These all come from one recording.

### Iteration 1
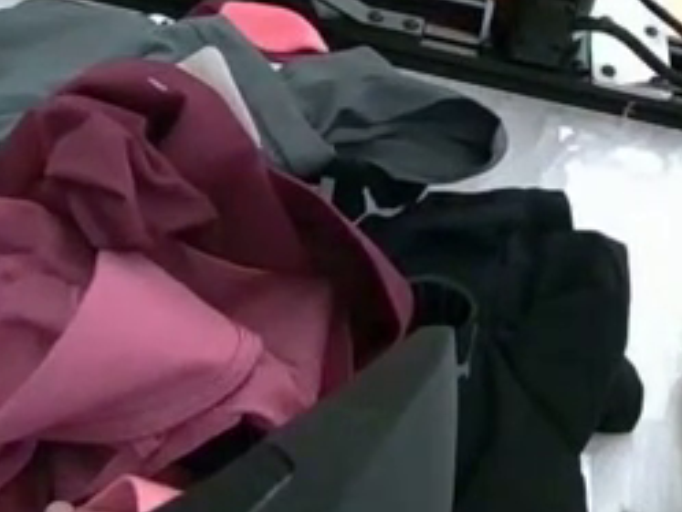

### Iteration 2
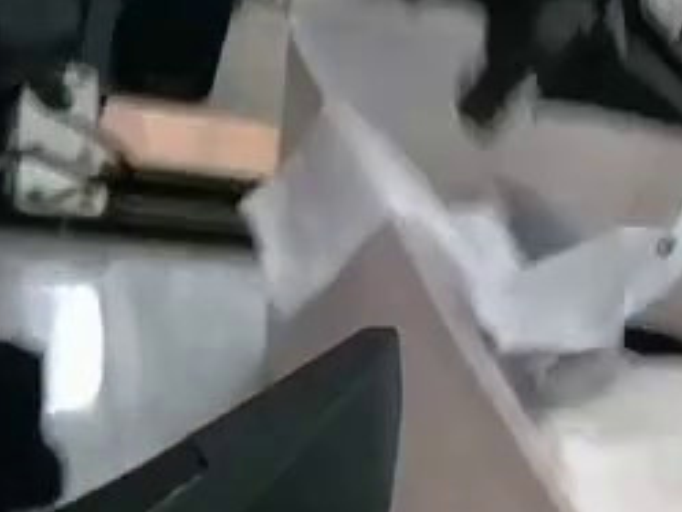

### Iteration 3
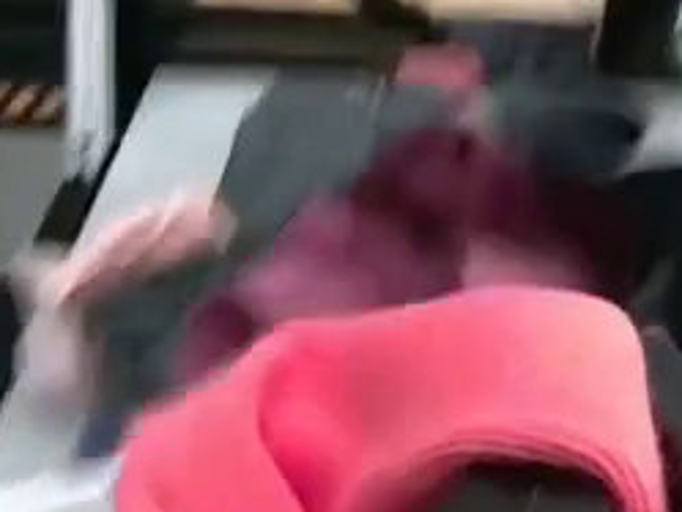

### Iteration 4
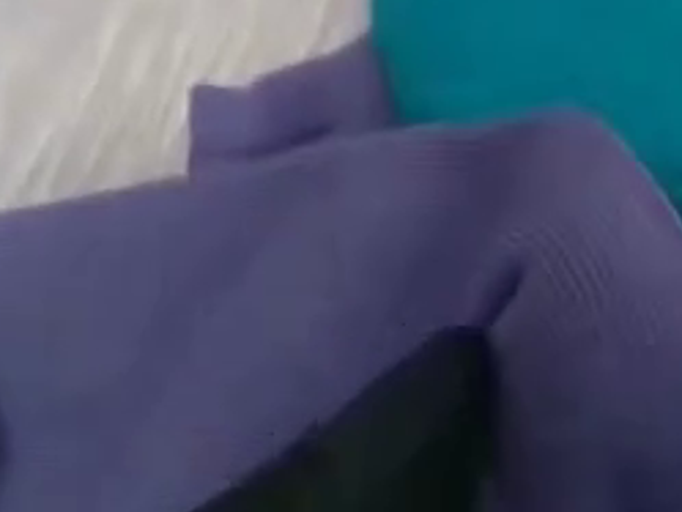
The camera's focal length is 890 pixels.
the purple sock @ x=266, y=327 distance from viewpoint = 132 millimetres
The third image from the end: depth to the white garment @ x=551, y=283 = 377 millimetres
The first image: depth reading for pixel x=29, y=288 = 276 millimetres
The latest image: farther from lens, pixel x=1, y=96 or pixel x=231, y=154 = pixel x=1, y=96
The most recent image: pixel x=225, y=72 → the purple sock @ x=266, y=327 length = 59 millimetres
